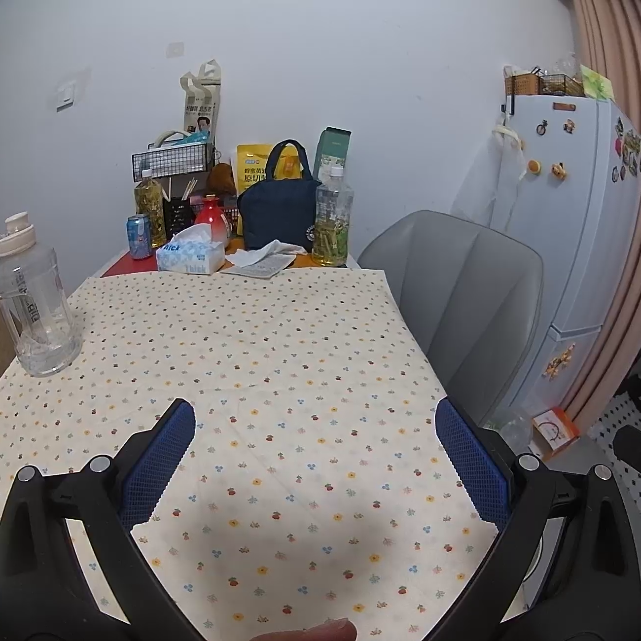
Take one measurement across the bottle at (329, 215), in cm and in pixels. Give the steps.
Real size ≈ 7.5 cm
Endpoints: (316, 214), (349, 217)
Size in the image = √((349 - 316)² + (217 - 214)²) = 33 px
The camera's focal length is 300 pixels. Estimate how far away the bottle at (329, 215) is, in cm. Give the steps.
Distance from the camera = focal length × real size / size in the image = 300 × 7.5 / 33 = 68.2 cm
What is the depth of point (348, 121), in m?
0.904
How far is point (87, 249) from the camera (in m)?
0.953
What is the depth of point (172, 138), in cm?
80.0
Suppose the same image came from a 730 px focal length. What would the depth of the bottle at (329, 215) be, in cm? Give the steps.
Distance from the camera = focal length × real size / size in the image = 730 × 7.5 / 33 = 165.9 cm
